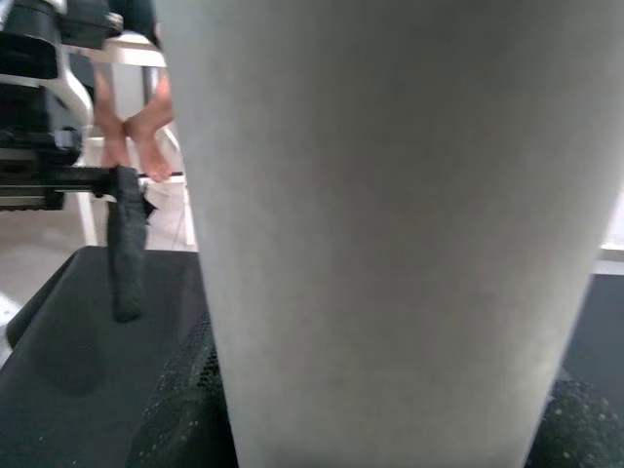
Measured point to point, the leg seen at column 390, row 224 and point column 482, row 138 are 0.014 m apart.
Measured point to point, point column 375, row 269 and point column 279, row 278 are 0.013 m apart.
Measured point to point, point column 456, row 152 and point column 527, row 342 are 0.030 m apart.
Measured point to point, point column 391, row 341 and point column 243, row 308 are 0.021 m apart.
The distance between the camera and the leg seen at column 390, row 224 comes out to 0.048 m.
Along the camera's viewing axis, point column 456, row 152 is 0.044 m out.
